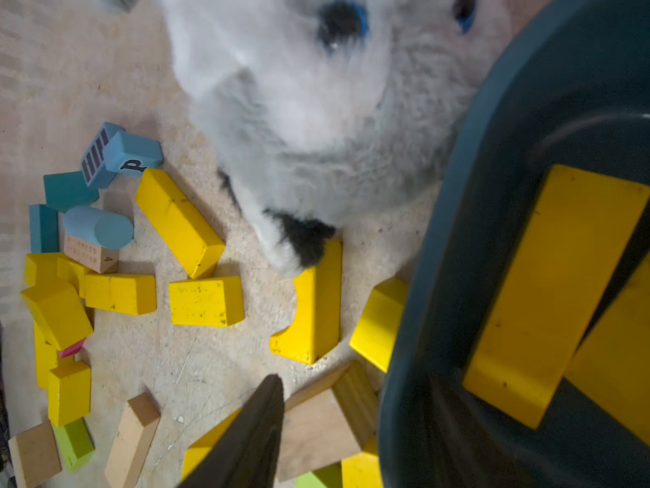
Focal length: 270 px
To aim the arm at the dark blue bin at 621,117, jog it 9.7 cm right and 8.1 cm up.
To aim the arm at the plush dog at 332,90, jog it 0.5 cm left and 8.9 cm up.
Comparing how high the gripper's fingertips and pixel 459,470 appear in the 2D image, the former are higher.
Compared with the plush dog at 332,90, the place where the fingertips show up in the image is lower.
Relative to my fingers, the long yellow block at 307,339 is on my left.
